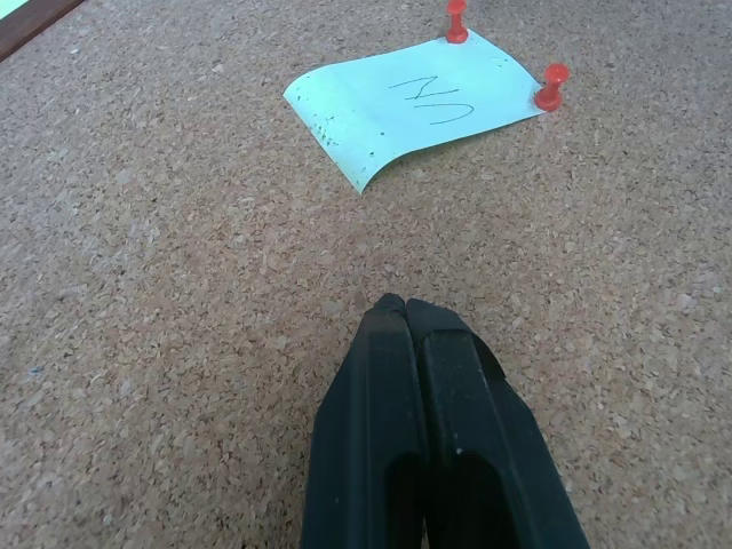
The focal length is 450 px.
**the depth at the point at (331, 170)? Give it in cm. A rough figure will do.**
13 cm

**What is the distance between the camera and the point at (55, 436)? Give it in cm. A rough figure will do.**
10 cm

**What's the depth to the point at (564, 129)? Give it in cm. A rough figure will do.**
14 cm

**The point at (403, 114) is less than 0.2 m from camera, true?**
Yes

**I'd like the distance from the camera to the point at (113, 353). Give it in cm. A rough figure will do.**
11 cm

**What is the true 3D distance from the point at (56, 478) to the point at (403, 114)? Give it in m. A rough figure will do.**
0.13 m

